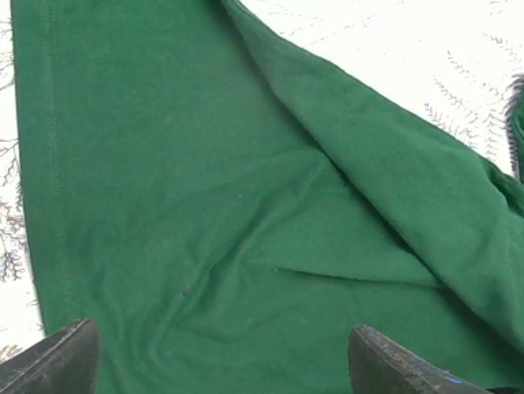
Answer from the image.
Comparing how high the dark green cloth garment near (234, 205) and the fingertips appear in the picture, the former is higher.
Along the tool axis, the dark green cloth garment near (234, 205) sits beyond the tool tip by 6.1 in.
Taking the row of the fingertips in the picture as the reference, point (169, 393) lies below it.
